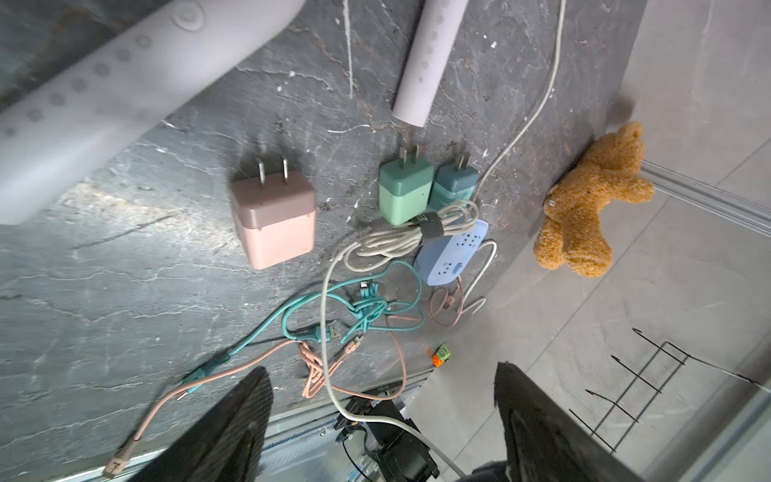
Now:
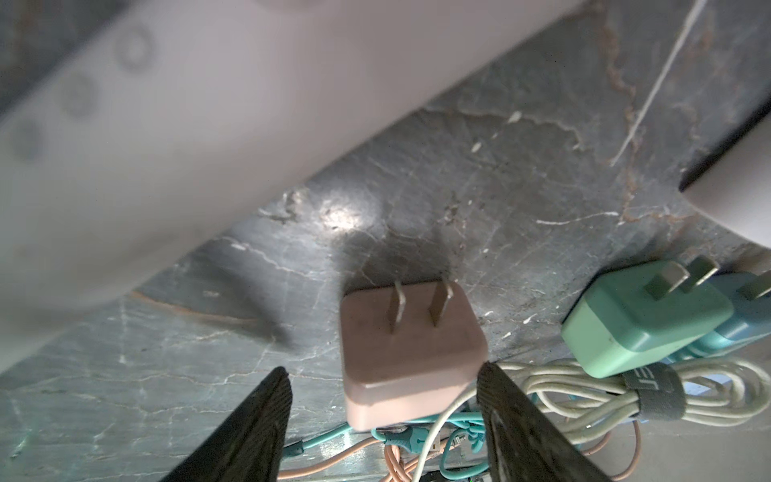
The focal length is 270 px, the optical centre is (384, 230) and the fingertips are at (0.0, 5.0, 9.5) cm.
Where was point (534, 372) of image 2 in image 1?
[369, 237]
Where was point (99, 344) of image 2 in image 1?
[58, 238]
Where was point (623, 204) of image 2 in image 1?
[368, 119]
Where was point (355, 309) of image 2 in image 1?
[240, 186]
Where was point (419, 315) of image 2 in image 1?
[276, 182]
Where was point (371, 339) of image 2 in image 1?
[251, 194]
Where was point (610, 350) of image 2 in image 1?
[393, 202]
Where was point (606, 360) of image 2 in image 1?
[394, 210]
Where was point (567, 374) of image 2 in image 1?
[388, 233]
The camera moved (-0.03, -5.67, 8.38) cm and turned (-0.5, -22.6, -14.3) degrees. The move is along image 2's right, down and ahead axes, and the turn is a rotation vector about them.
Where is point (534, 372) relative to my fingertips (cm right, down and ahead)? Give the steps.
Match in image 1: (369, 237)
Lens distortion: small
With the camera's turn undone = (369, 237) rotated by (0.5, 22.6, 14.3) degrees = (477, 245)
Disparity in y = 245 - 372 = -127 px
Pixels from centre = 245 - 230 = 15 px
Depth = (focal length · move down - pixels from centre · move ahead) / disparity = (270 · (-5.67) - 15 · 8.38) / (-127) = (-1530.9 - 125.7) / (-127) = -1656.6 / (-127) = 13.0 cm
Right of the camera ≈ 7.2 cm
Down from the camera ≈ 6.5 cm
Offset = (right, down, depth) - fingertips = (7.2, 6.5, 13.0) - (0.0, 5.0, 9.5) = (7.2, 1.5, 3.5) cm
Between the fingers? no
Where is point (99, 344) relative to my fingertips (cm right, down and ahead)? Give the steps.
Match in image 1: (58, 238)
Lens distortion: small
With the camera's turn undone = (58, 238) rotated by (0.5, 22.6, 14.3) degrees = (247, 186)
Disparity in y = 186 - 344 = -158 px
Pixels from centre = 186 - 230 = -44 px
Depth = (focal length · move down - pixels from centre · move ahead) / disparity = (270 · (-5.67) - (-44) · 8.38) / (-158) = (-1530.9 - (-368.72)) / (-158) = -1162.18 / (-158) = 7.4 cm
Right of the camera ≈ -7.9 cm
Down from the camera ≈ 2.9 cm
Offset = (right, down, depth) - fingertips = (-7.9, 2.9, 7.4) - (0.0, 5.0, 9.5) = (-7.9, -2.1, -2.1) cm
Between the fingers? no
